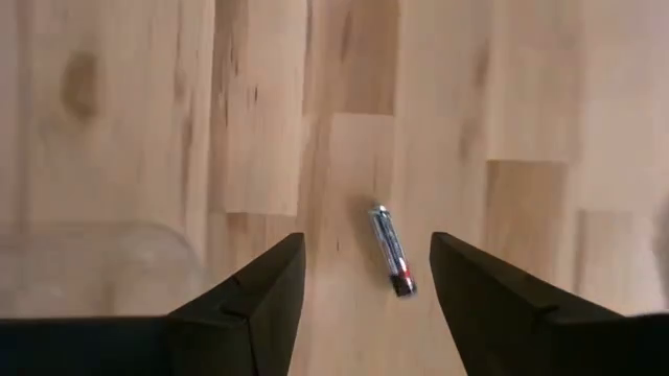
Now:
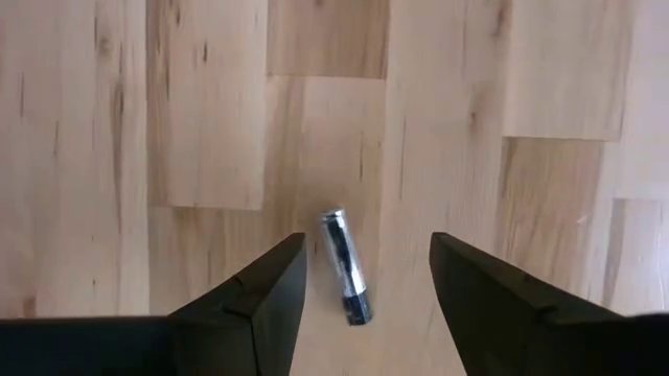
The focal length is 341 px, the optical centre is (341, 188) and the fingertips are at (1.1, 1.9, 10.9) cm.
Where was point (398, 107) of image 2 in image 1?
[404, 136]
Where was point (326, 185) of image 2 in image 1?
[347, 196]
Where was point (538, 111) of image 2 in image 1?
[514, 141]
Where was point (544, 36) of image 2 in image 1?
[517, 84]
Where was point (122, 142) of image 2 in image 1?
[189, 163]
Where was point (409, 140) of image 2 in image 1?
[412, 162]
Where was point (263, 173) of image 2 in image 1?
[298, 188]
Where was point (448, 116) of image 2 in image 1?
[444, 144]
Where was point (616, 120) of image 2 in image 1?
[575, 148]
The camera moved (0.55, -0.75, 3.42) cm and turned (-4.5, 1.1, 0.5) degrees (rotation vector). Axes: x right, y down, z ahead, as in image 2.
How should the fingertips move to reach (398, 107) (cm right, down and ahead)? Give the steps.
Match in image 1: (404, 136)
Lens distortion: small
With the camera's turn undone = (404, 136) rotated by (4.5, -1.1, -0.5) degrees = (398, 108)
Disparity in y = 108 - 107 = 1 px, too small to triangulate
Estimated depth ~ 12.5 cm
Right of the camera = (x - centre x) * depth / focal length = (398 - 341) * 12.5 / 341 = 2.1 cm
Down from the camera = (y - centre y) * depth / focal length = (107 - 188) * 12.5 / 341 = -3.0 cm
Offset = (right, down, depth) - fingertips = (2.1, -3.0, 12.5) - (1.1, 1.9, 10.9) = (1.0, -4.9, 1.6) cm
Between the fingers? no
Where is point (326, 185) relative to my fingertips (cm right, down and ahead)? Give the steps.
Match in image 1: (347, 196)
Lens distortion: small
With the camera's turn undone = (347, 196) rotated by (4.5, -1.1, -0.5) degrees = (340, 169)
Disparity in y = 169 - 185 = -16 px
Pixels from centre = 169 - 188 = -19 px
Depth = (focal length * move down - pixels from centre * move ahead) / disparity = (341 * (-0.75) - (-19) * 3.42) / (-16) = (-255.75 - (-64.98)) / (-16) = -190.77 / (-16) = 11.9 cm
Right of the camera = (x - centre x) * depth / focal length = (326 - 341) * 11.9 / 341 = -0.5 cm
Down from the camera = (y - centre y) * depth / focal length = (185 - 188) * 11.9 / 341 = -0.1 cm
Offset = (right, down, depth) - fingertips = (-0.5, -0.1, 11.9) - (1.1, 1.9, 10.9) = (-1.6, -2.0, 1.0) cm
Between the fingers? no
